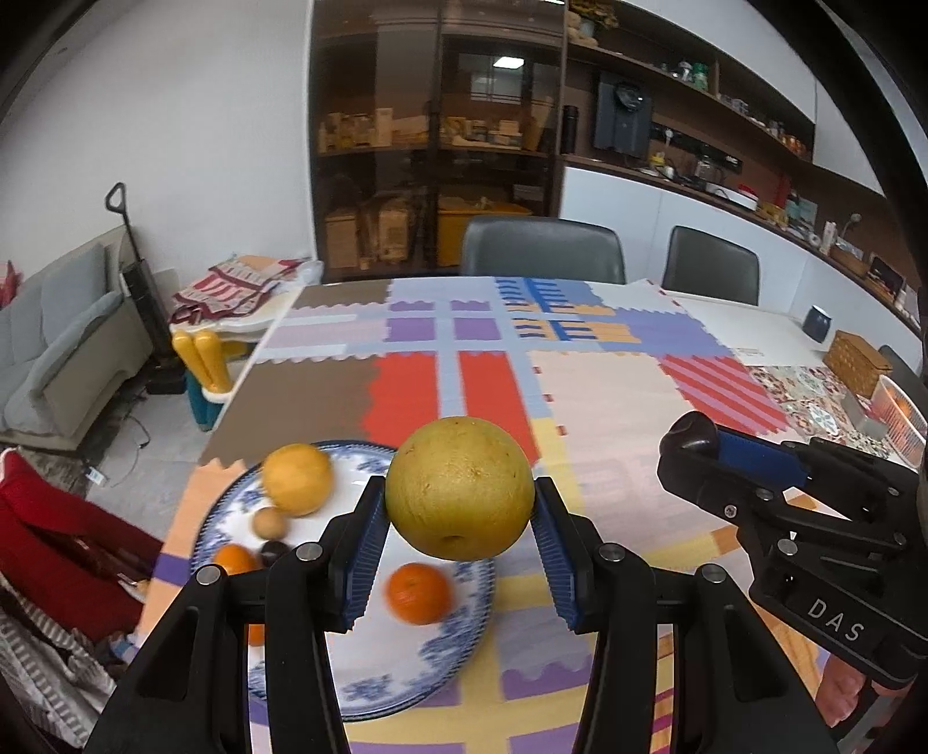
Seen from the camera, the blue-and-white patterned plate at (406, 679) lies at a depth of 15 cm.
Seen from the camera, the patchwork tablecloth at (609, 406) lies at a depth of 36 cm.
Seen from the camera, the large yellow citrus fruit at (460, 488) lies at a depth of 9 cm.
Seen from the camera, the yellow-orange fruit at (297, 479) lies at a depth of 21 cm.
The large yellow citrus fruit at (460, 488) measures 4 cm across.
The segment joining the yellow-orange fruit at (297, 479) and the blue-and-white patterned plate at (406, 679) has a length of 14 cm.
